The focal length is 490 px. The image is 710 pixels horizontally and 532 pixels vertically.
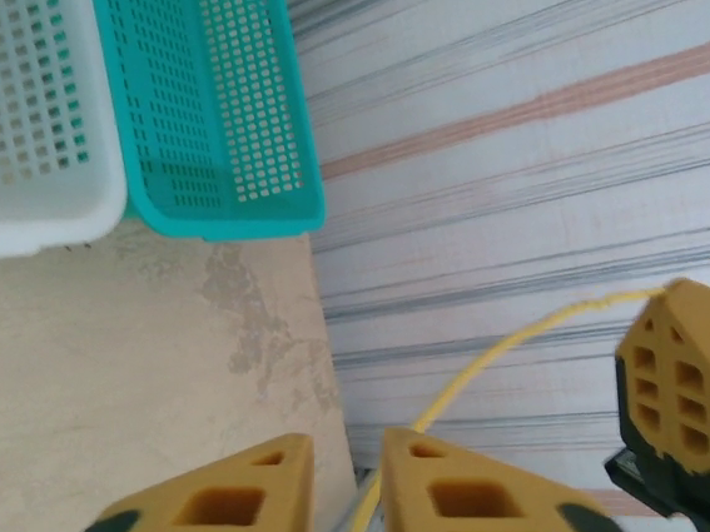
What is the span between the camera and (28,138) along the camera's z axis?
0.952 feet

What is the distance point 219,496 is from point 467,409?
2.246 ft

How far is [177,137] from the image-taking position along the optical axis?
48.6 cm

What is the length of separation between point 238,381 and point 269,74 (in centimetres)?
33.3

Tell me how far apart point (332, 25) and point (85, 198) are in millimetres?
587

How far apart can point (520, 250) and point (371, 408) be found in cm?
32.9

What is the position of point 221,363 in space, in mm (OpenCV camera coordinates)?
(-137, 100, 493)

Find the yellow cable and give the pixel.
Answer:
(463, 377)

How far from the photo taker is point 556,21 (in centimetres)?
62.9

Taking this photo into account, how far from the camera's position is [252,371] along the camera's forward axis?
0.535 m

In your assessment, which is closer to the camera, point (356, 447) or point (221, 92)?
point (221, 92)

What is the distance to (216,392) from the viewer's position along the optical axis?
1.567ft

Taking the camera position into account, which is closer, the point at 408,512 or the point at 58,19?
the point at 408,512

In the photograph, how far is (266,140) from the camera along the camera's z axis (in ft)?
1.754

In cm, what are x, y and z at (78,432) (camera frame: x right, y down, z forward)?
(-20.0, 12.1, 34.3)

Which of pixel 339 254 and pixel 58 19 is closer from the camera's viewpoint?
pixel 58 19

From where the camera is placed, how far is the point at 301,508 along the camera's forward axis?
7.0cm

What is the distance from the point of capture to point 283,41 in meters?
0.525
